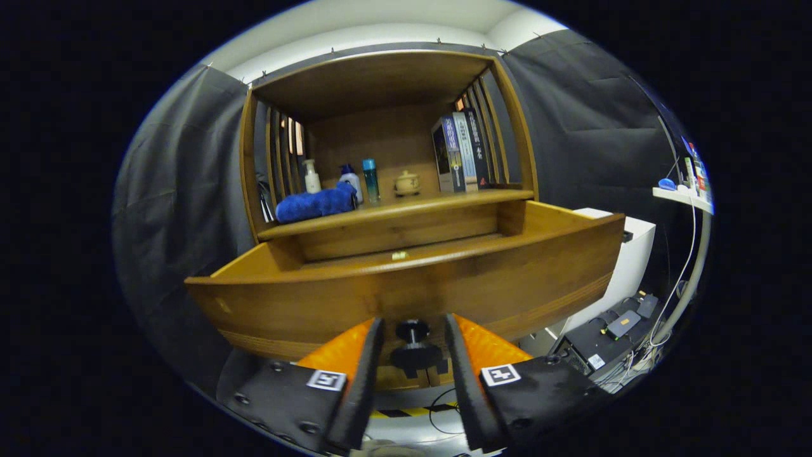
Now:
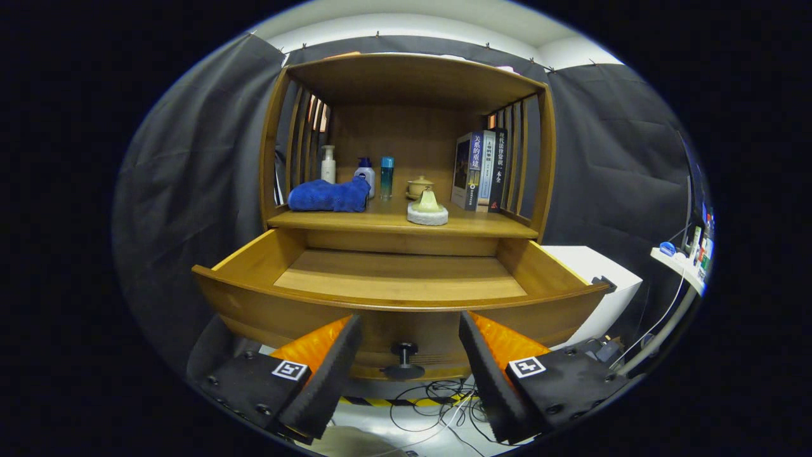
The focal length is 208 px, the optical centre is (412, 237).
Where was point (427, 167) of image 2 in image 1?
[408, 163]
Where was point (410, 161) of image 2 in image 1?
[391, 161]
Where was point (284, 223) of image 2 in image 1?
[274, 233]
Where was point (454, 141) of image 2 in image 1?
[428, 132]
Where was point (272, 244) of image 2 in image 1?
[266, 257]
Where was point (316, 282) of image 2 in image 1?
hidden
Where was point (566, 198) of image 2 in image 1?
[556, 169]
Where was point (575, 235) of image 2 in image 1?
[575, 201]
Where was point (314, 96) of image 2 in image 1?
[284, 115]
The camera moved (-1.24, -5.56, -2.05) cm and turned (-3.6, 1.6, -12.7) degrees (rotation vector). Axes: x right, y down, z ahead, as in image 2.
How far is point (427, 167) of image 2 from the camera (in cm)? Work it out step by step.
In image 1: (408, 163)
Lens distortion: too large to triangulate
Depth: about 65.8 cm
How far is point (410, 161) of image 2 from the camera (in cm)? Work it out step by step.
In image 1: (391, 161)
Lens distortion: too large to triangulate
Depth: about 64.7 cm
